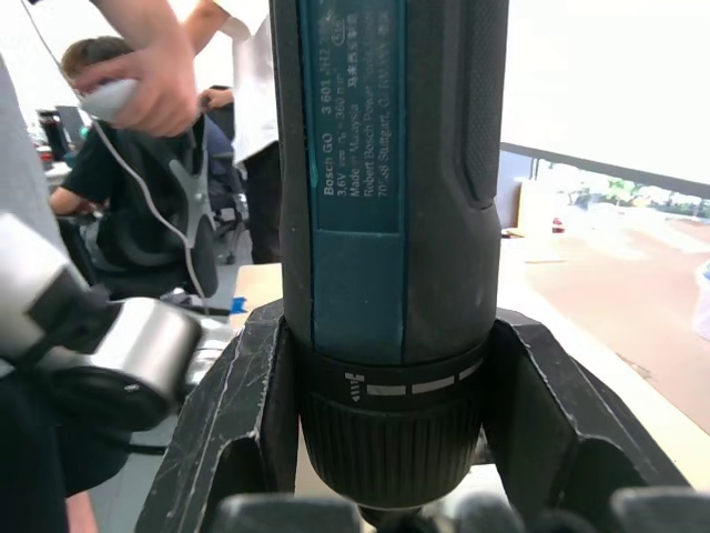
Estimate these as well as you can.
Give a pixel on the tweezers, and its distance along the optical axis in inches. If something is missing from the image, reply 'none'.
none
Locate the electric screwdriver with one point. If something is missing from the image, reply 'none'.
(388, 221)
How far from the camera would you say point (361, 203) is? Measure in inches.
Approximately 2.5 inches.
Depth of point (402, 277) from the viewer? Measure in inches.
Approximately 2.5 inches.
